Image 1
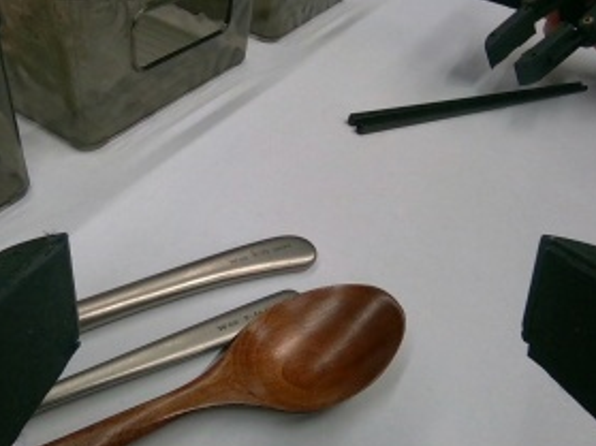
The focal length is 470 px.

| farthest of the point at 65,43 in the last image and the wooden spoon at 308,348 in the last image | the point at 65,43 in the last image |
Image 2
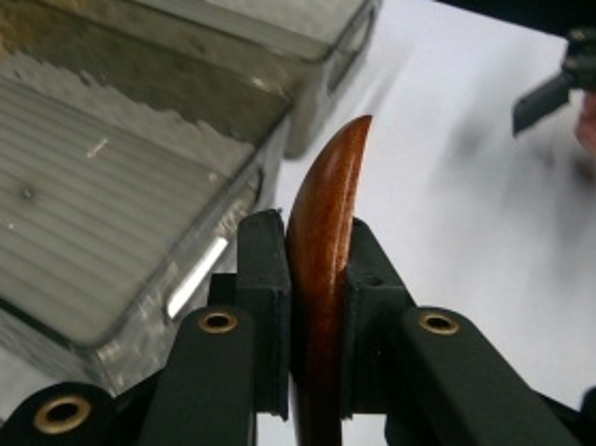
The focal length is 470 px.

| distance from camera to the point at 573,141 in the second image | 14.3 inches |
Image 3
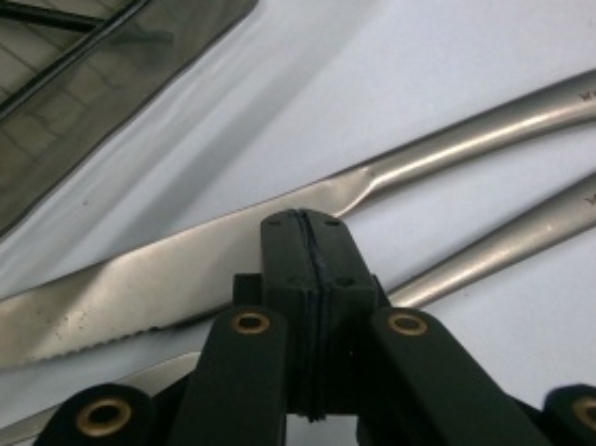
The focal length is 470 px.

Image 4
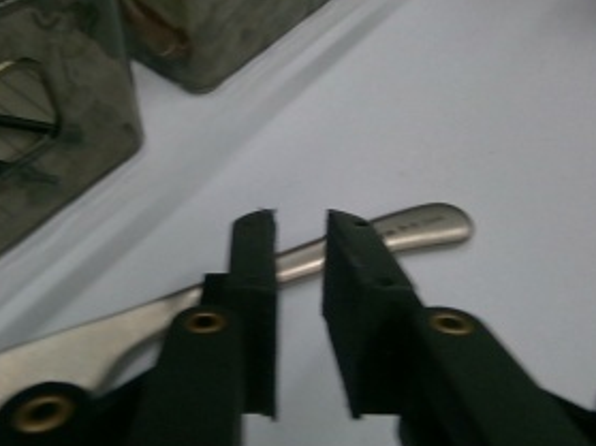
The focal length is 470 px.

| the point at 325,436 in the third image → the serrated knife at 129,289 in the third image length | 2.1 inches |
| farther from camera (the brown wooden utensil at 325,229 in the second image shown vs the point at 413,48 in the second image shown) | the point at 413,48 in the second image shown |
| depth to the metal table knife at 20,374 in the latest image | 5.1 inches |
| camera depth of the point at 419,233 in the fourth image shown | 6.8 inches |
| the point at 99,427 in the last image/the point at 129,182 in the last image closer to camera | the point at 99,427 in the last image |
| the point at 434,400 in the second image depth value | 2.4 inches |
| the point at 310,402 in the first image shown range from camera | 5.9 inches |
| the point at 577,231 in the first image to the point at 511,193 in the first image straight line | 1.5 inches |
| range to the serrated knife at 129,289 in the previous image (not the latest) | 4.2 inches |
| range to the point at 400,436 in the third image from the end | 2.9 inches |
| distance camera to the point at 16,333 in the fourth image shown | 5.5 inches |
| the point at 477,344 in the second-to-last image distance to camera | 4.4 inches |
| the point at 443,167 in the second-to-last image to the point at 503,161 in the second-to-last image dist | 0.7 inches |
